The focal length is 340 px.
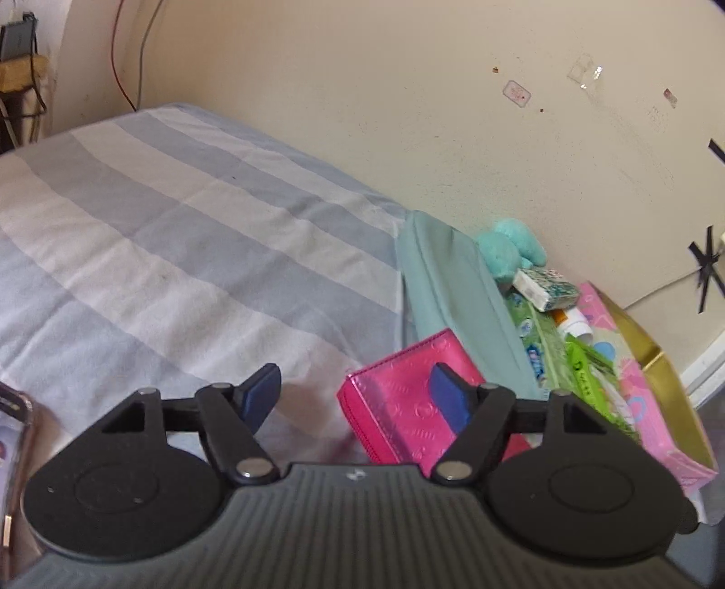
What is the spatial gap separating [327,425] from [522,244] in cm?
32.8

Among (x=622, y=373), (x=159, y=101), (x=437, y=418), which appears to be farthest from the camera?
(x=159, y=101)

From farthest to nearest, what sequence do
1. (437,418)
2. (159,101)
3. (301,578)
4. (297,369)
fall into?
(159,101), (297,369), (437,418), (301,578)

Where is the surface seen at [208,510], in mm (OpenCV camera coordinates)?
(-26, 39, 47)

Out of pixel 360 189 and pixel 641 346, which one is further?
pixel 641 346

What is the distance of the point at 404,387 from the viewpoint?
0.15 m

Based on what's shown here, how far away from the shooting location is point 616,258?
419mm

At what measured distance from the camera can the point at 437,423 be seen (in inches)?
5.57

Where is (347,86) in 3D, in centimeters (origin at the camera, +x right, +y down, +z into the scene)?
(-0.7, -25.9, 37.3)

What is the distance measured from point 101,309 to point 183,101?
0.41 m

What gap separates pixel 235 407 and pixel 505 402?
0.257 feet

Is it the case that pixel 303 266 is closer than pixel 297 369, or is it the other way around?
pixel 297 369

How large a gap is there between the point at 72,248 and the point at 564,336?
1.505 ft

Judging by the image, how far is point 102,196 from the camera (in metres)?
0.20

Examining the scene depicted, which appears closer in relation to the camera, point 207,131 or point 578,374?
point 578,374

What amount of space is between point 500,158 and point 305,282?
1.051 ft

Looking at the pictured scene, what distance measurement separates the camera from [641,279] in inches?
16.72

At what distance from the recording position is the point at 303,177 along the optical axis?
36.3cm

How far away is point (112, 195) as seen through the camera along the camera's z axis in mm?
205

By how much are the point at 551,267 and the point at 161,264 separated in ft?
1.66

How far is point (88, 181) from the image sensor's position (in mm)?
202

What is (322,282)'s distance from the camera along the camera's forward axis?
0.24 meters

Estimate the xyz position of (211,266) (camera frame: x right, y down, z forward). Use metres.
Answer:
(-0.092, -0.016, 0.206)
